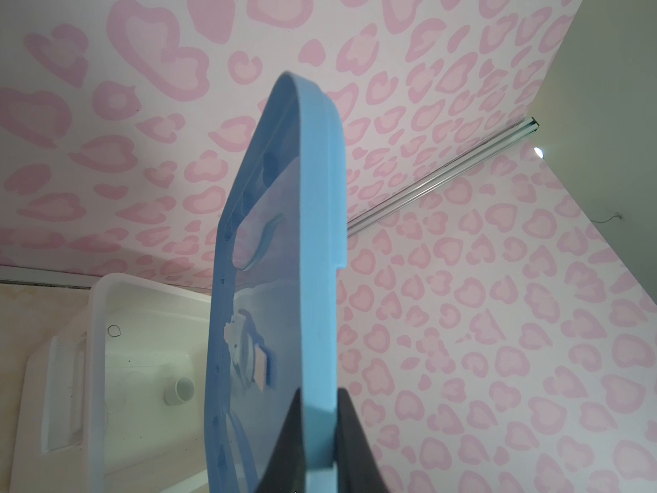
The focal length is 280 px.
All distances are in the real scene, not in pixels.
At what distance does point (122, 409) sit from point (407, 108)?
26.51 inches

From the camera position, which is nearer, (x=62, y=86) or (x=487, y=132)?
(x=62, y=86)

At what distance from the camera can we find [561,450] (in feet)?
2.01

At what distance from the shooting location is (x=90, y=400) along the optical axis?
0.25 m

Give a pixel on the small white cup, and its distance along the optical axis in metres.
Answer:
(179, 390), 0.495 metres

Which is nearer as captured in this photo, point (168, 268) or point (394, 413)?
point (168, 268)

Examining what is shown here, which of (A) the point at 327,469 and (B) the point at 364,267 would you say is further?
(B) the point at 364,267

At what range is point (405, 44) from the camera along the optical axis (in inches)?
15.39

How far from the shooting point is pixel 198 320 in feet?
1.60

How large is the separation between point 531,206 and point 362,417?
0.67 metres

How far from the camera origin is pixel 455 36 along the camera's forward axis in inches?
16.57

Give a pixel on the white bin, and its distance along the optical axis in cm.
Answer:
[96,341], 27.3 cm

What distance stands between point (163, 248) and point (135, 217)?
111mm

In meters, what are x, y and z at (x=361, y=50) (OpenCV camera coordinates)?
(0.044, -0.245, 0.369)

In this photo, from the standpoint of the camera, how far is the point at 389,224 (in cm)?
80.4

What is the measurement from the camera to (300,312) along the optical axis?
7.9cm

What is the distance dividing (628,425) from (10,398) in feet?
3.47

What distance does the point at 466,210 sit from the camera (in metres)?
0.75

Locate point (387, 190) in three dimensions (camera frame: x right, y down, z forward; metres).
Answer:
(0.155, -0.140, 0.741)

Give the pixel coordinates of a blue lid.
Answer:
[278,299]
